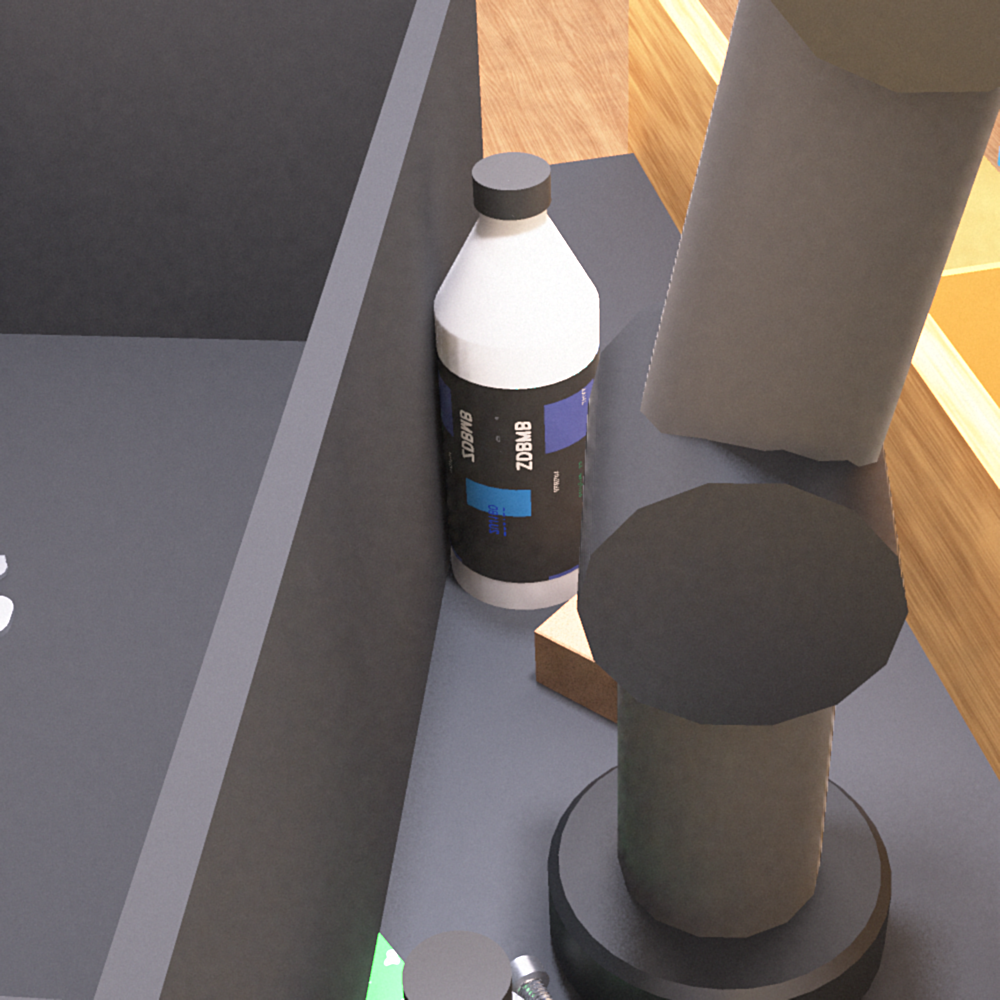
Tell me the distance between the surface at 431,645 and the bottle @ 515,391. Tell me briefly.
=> About 0.119 metres apart.
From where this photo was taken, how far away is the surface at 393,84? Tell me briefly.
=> Maybe 0.733 metres.
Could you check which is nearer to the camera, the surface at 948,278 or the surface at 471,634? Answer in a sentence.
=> The nearer one is the surface at 471,634.
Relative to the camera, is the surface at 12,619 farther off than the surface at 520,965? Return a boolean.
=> true
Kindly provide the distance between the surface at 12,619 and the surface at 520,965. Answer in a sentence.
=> That's roughly 0.296 metres.
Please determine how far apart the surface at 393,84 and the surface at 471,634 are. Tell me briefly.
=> roughly 0.232 metres
